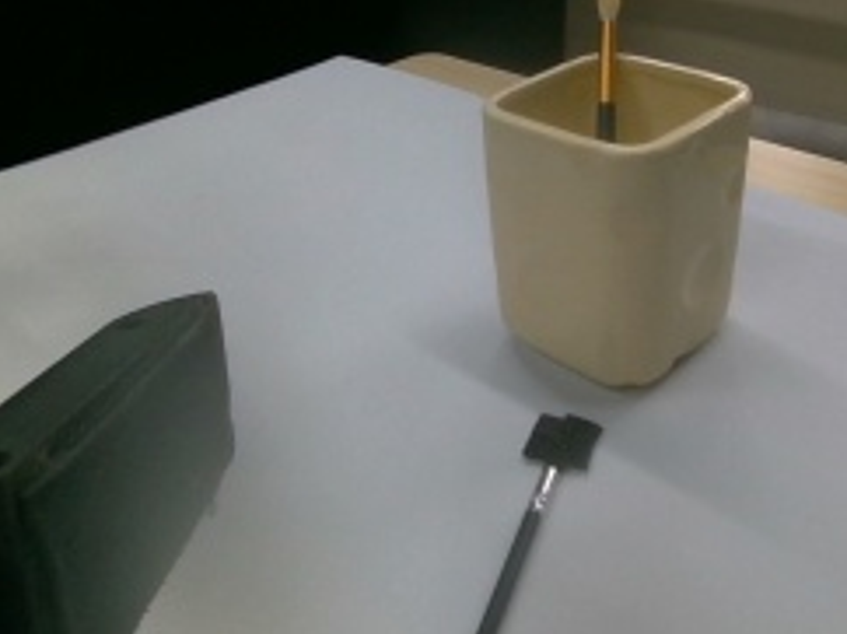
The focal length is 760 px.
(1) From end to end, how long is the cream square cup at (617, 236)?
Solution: 135mm
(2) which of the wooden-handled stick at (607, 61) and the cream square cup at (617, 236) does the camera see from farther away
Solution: the wooden-handled stick
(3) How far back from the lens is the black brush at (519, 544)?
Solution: 251mm
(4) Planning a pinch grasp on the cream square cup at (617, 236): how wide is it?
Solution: 96mm
